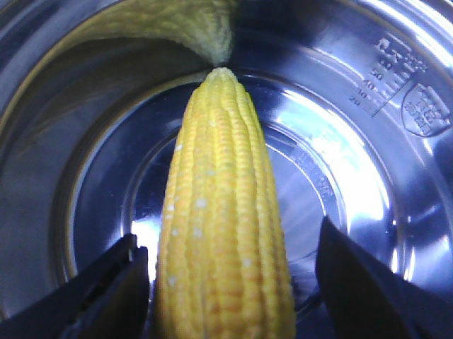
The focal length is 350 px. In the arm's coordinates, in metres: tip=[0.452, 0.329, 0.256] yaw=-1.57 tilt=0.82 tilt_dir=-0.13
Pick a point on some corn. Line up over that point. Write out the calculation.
Corn: at (224, 286)
Where the gripper would land: (233, 256)
Offset right in the picture ≈ -0.006 m
Offset up in the picture ≈ -0.012 m
Picture right, in the arm's axes = (cos(yaw), sin(yaw)) = (cos(-1.57), sin(-1.57)) = (0.001, -1.000)
Picture up, in the arm's axes = (-sin(yaw), cos(yaw)) = (1.000, 0.001)
Move = offset right * picture right + offset up * picture up = -0.006 * (0.001, -1.000) + (-0.012) * (1.000, 0.001) = (-0.012, 0.006) m
New position = tip + move = (0.452, 0.329) + (-0.012, 0.006) = (0.440, 0.335) m
Length of the move = sqrt((-0.012)^2 + 0.006^2) = 0.013 m
Lined up before moving (within 0.02 m)? 0.013 < 0.02, so yes
